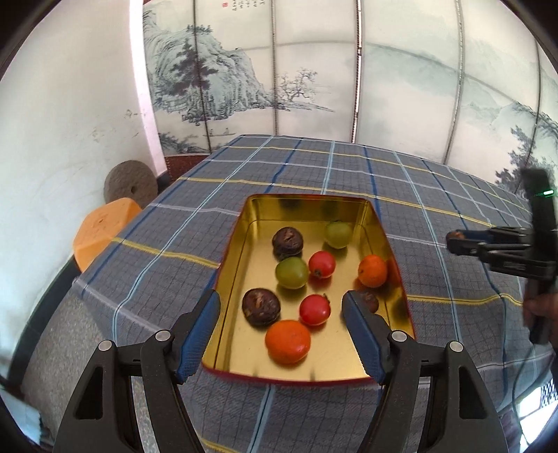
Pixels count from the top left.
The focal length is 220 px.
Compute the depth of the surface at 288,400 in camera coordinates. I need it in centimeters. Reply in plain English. In camera coordinates, the surface at 288,400 has a depth of 14.8 centimeters.
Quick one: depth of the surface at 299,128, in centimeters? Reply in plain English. As far as I can tell, the surface at 299,128 is 107.2 centimeters from the camera.
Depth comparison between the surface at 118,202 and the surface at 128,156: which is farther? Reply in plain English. Of the surface at 118,202 and the surface at 128,156, the more distant from the viewpoint is the surface at 128,156.
